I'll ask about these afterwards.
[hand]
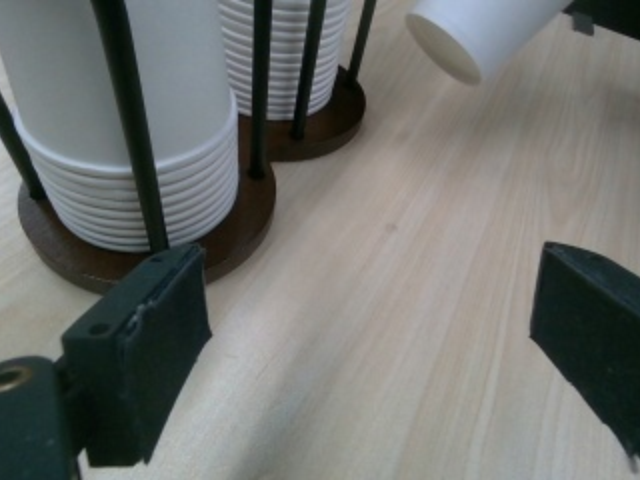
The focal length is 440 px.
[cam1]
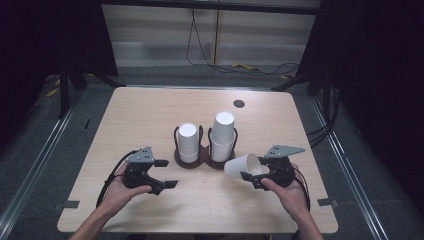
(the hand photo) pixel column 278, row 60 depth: 0.209 meters
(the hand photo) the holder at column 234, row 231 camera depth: 0.186 meters
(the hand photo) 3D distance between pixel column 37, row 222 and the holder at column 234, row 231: 0.077 meters
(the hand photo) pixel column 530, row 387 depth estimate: 0.174 meters
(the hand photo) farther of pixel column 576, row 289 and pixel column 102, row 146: Pixel column 102, row 146
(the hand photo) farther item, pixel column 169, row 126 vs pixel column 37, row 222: Pixel column 37, row 222
